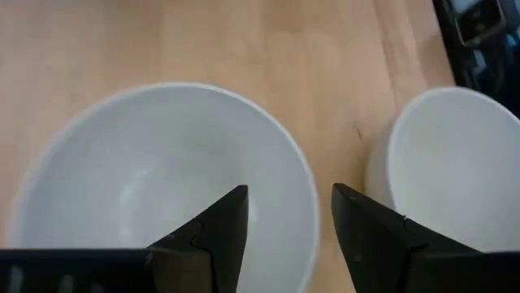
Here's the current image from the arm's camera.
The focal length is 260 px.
From fingertips to the bowl @ (175,142), what's the distance?
(a) 17cm (b) 11cm
b
